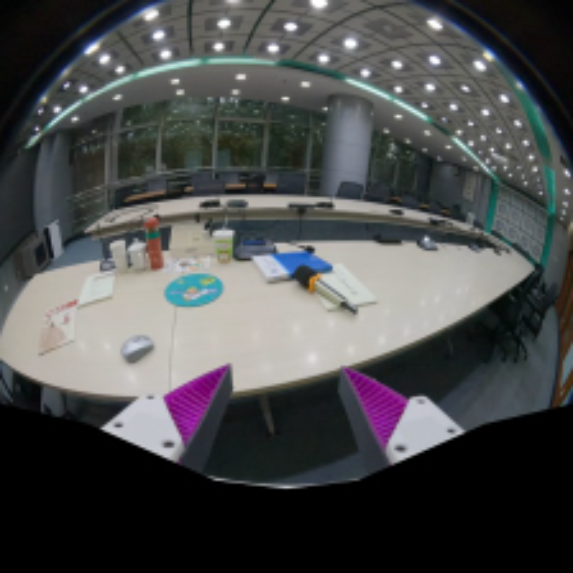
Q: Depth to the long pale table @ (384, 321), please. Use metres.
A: About 0.686 m.
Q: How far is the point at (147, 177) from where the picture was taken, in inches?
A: About 162.1 in.
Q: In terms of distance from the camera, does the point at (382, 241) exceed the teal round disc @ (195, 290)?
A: Yes.
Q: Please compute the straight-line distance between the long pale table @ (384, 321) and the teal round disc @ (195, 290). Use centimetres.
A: About 65.6 cm.
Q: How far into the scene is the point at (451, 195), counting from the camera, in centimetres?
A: About 726.1 cm.
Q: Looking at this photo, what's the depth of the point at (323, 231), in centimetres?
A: About 386.0 cm.
